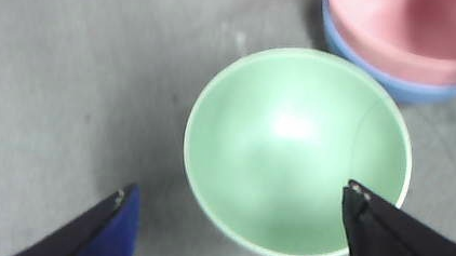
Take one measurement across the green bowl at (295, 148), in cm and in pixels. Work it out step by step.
Physical span ~ 14.7 cm
Edge pixels: (214, 225), (374, 81)
Span in pixels = sqrt((374 - 214)**2 + (225 - 81)**2) = 215 px
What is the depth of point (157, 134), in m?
0.407
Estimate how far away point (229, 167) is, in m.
0.370
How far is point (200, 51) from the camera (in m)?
0.445
